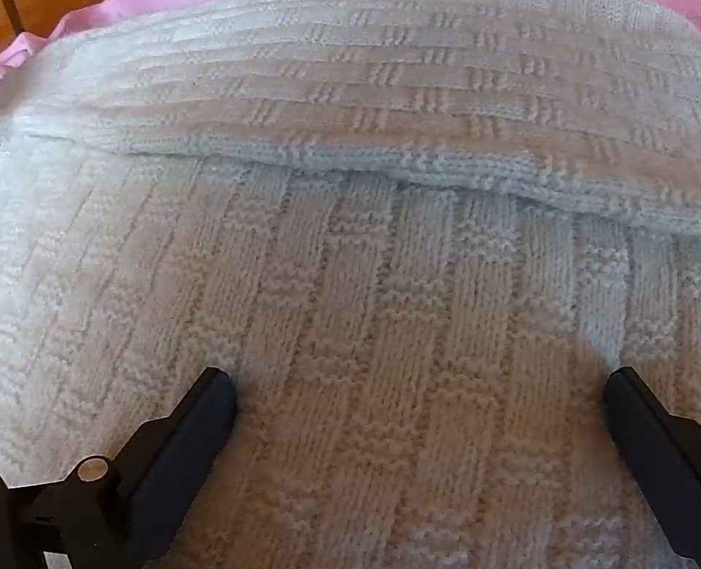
distance from camera to the small white knit sweater @ [393, 318] - 11.2 cm.
the spot at [314, 24] distance from lens - 16.6 cm.
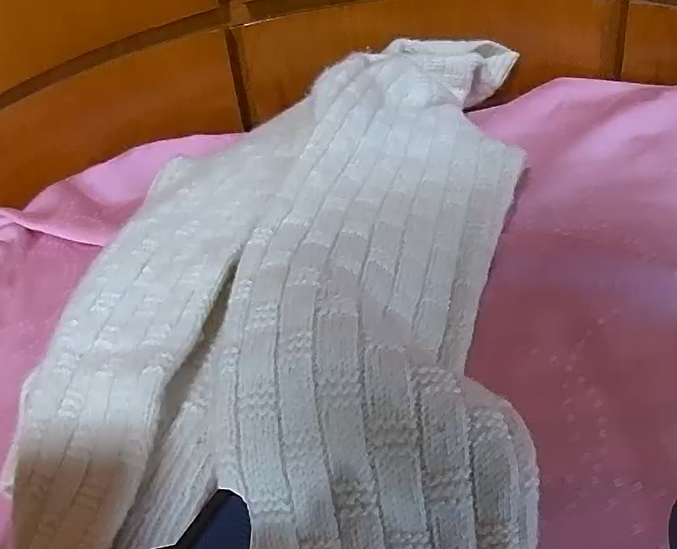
distance from camera to the spot at [574, 459] - 18.4 cm.
the spot at [591, 98] distance from lens - 39.3 cm.
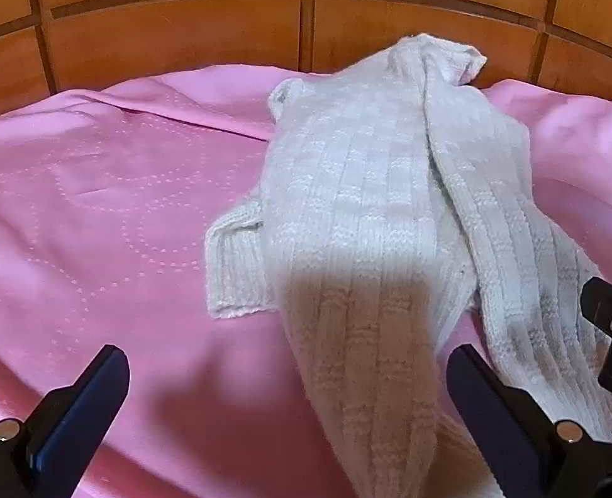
distance from camera to the pink blanket @ [35, 230] - 24.8 cm.
the spot at [591, 219] distance from lens - 26.8 cm.
